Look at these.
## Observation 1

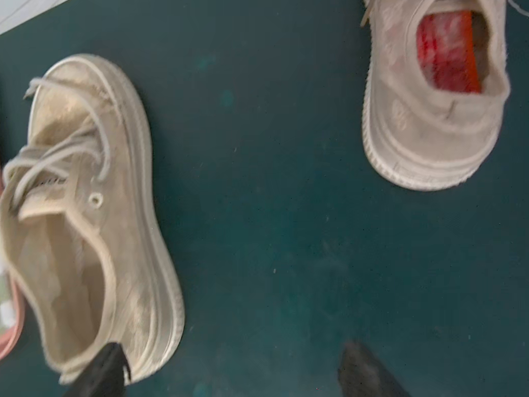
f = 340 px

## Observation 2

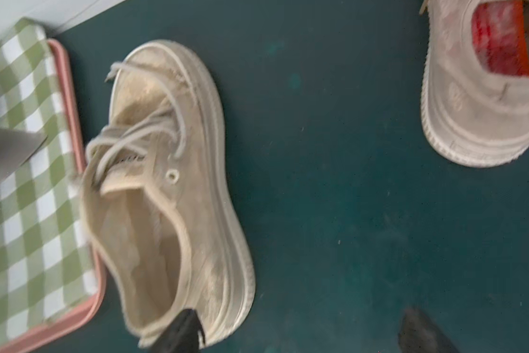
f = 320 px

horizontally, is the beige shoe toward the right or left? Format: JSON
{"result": "left"}
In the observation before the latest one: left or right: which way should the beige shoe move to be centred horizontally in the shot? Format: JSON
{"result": "right"}
